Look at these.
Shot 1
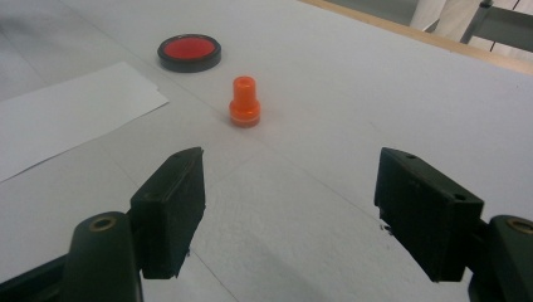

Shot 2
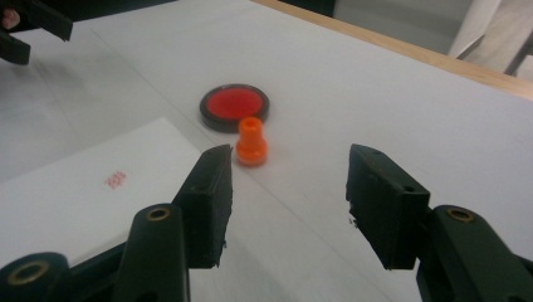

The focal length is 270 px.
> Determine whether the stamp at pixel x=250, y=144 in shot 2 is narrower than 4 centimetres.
yes
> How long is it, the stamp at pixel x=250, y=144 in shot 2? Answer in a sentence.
I make the stamp at pixel x=250, y=144 in shot 2 about 4.1 centimetres.
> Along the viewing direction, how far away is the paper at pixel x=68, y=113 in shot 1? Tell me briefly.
Estimated at 23.6 centimetres.
